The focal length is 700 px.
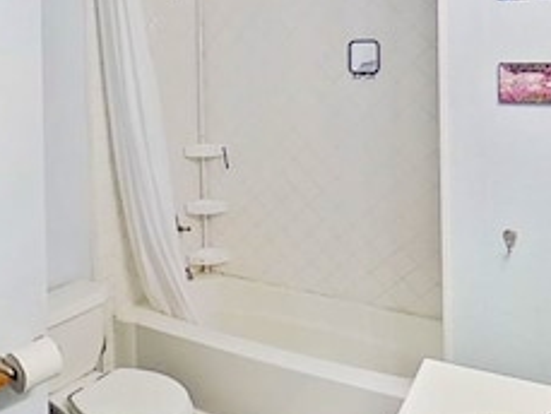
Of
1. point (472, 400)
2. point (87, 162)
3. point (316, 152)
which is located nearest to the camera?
point (472, 400)

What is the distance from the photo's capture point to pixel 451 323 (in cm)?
232

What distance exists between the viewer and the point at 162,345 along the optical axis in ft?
9.94

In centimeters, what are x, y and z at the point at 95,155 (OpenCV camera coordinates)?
(-81, -23, 302)

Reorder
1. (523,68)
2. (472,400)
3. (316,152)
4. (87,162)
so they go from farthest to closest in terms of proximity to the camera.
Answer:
(316,152), (87,162), (523,68), (472,400)

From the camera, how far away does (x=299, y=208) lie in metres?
3.64

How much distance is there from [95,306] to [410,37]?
72.3 inches

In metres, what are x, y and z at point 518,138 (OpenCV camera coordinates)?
(0.71, -0.21, 2.17)

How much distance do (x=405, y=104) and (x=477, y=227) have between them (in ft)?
3.85

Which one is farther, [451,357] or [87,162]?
[87,162]

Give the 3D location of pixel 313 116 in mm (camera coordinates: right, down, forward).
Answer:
(179, -455, 3538)

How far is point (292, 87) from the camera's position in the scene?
3568mm

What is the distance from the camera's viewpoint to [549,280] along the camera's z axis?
2174 millimetres

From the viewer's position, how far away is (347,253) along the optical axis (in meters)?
3.54

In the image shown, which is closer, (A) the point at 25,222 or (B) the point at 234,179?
(A) the point at 25,222

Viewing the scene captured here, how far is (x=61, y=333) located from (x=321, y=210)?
148 cm

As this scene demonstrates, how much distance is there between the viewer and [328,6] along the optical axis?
11.2ft

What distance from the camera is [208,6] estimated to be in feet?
12.2

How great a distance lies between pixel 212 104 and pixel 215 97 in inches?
1.7

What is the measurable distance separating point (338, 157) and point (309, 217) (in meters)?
0.35

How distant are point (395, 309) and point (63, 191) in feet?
5.45

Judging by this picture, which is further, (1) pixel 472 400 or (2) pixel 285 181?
(2) pixel 285 181

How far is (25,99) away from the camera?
2011 millimetres
